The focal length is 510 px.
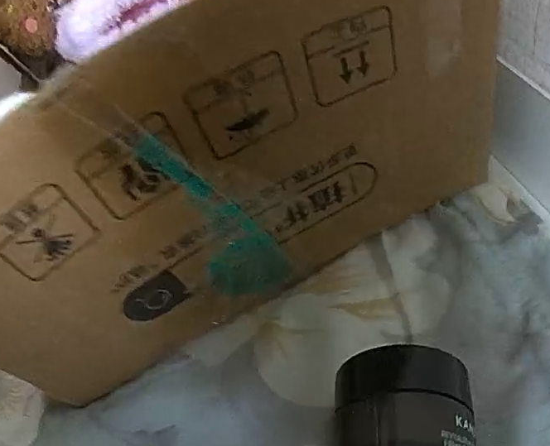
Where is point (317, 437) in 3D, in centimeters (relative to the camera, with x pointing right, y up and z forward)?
(1.0, -5.8, 13.1)

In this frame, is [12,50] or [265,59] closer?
[265,59]

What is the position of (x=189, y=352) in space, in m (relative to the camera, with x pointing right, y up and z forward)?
(-0.028, -0.040, 0.158)

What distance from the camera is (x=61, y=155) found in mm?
96

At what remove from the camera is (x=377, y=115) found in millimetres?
127

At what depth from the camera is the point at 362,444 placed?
0.330 ft

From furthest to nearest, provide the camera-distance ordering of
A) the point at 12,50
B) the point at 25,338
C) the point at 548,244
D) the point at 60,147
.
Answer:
the point at 12,50
the point at 548,244
the point at 25,338
the point at 60,147

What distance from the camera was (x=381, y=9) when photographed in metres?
0.10

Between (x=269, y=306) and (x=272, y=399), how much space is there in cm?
3.1

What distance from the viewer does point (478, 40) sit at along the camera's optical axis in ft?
0.40

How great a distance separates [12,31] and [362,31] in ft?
0.66

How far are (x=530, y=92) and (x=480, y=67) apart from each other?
0.104ft

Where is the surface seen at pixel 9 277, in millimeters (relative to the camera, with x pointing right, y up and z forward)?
(-63, -9, 107)

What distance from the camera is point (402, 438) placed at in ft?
0.32

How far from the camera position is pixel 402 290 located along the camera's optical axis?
6.02 inches

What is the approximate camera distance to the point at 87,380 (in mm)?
146

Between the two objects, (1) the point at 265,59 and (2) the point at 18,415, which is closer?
(1) the point at 265,59

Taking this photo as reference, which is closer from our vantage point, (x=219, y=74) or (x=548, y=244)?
(x=219, y=74)

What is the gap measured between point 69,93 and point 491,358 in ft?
0.42

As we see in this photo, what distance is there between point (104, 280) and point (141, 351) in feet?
0.12

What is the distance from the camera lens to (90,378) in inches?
5.76

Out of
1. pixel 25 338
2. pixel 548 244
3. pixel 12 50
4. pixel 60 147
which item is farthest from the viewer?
pixel 12 50

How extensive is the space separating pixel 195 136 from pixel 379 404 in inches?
2.77
